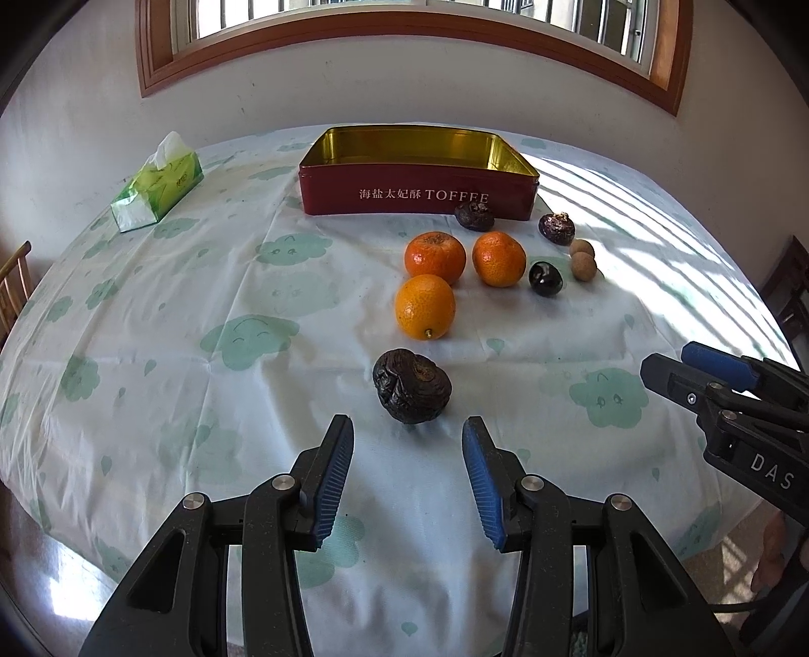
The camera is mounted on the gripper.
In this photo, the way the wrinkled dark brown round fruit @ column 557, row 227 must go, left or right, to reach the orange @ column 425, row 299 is left.
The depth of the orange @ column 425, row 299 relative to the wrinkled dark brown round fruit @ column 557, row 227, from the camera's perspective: closer.
